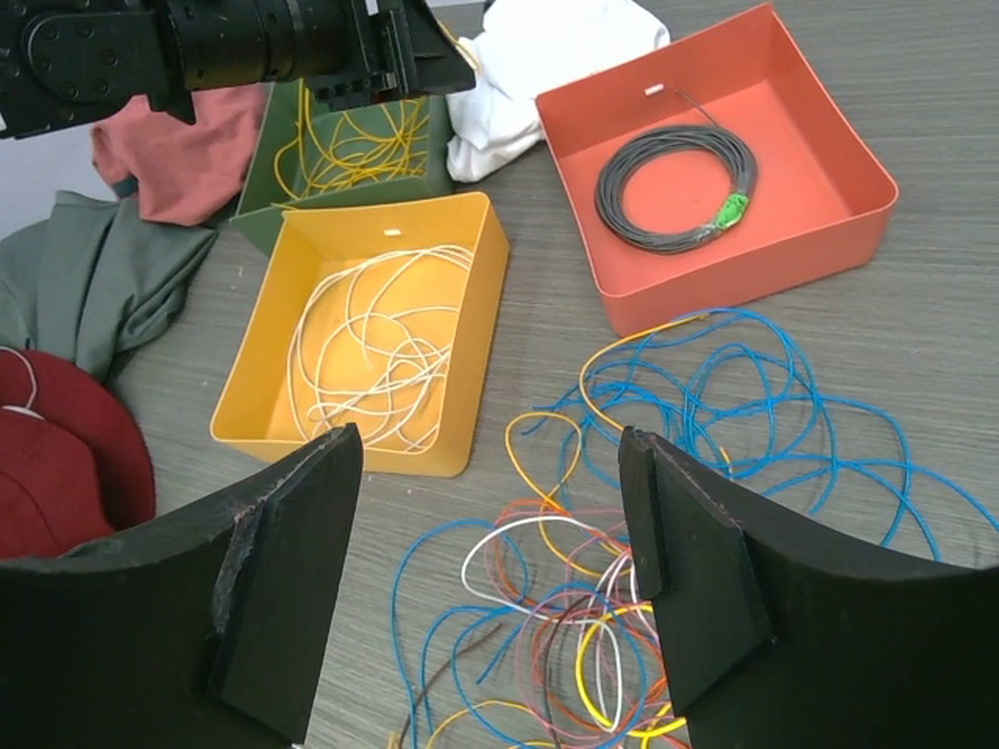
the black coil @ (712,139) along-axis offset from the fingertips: 35.7 centimetres
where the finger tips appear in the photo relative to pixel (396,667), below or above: above
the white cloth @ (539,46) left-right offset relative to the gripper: 3.1 centimetres right
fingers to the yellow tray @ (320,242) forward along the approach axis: 34.2 centimetres
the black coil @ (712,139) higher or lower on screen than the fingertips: higher
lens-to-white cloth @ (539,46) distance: 49.3 centimetres
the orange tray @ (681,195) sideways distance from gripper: 13.8 centimetres right
